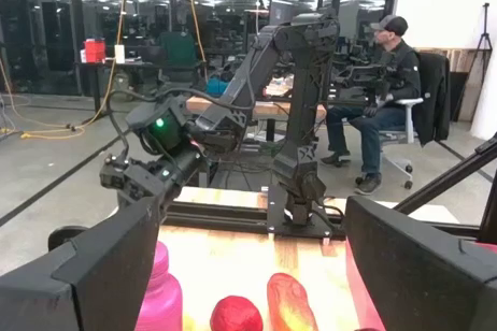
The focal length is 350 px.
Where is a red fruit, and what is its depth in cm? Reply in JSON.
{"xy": [237, 318], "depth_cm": 42.6}
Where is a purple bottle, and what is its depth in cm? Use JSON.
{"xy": [160, 319], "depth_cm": 35.1}
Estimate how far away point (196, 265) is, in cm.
60.9
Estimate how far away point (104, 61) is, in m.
4.146
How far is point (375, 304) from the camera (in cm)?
9.1
